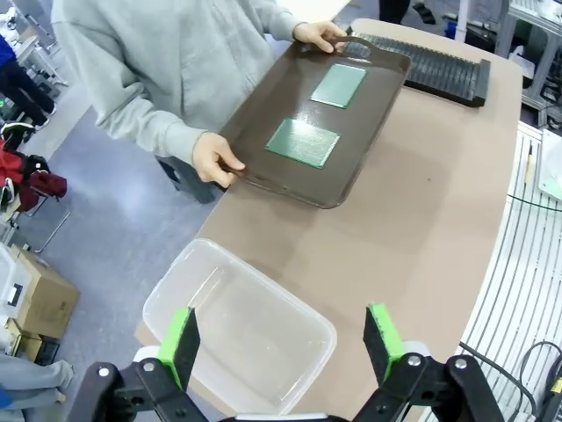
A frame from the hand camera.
Query: Which of these two is further from the camera: the spot at (461,153), the PCBs @ (303,143)?
Result: The spot at (461,153).
Query: Measure how far the box @ (238,326) and the PCBs @ (303,143) are from each other. Answer in cm.
Result: 37.1 cm.
Query: Does the box @ (238,326) or the spot at (432,333) sit farther from the camera?
Result: The box @ (238,326).
Query: Checking: how far is the spot at (320,394) from my camera right now in cm?
Result: 50.4 cm.
Query: Q: distance between the spot at (461,153) and the spot at (184,201) in cm?
Result: 158.9 cm.
Query: Which has the larger depth value, the spot at (389,273) or the spot at (184,201)?
Result: The spot at (184,201).
Query: Assess if the spot at (353,23) is at a larger distance from the camera than the spot at (545,126).
Result: No.
